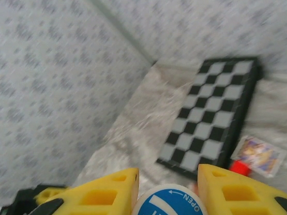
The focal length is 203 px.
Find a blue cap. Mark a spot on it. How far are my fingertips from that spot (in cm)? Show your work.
Where the fingertips would meet: at (168, 175), depth: about 9.3 cm
Blue cap: at (169, 209), depth: about 7.2 cm
Ahead = object depth - fingertip depth = 7.2 - 9.3 = -2.1 cm
Right of the fingertips: about 0.0 cm
Down from the fingertips: about 0.4 cm
Total distance = sqrt(ahead^2 + right^2 + down^2) = sqrt((-2.1)^2 + 0.0^2 + 0.4^2) = 2.1 cm
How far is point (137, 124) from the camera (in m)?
0.73
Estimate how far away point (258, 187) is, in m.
0.07
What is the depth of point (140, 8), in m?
0.64
